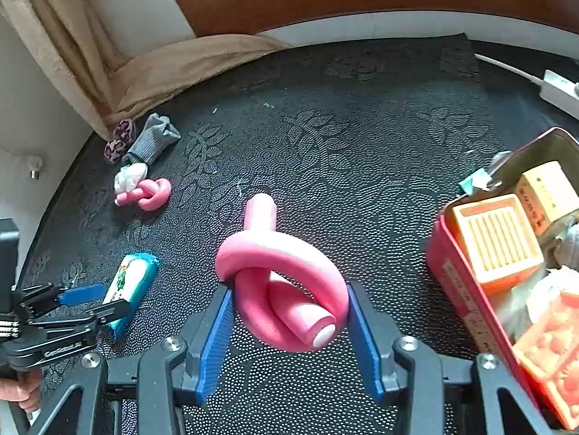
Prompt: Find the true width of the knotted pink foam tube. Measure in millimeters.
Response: 55 mm

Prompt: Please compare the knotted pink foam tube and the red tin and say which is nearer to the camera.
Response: The knotted pink foam tube

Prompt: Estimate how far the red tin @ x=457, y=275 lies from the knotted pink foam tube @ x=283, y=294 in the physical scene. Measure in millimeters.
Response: 117 mm

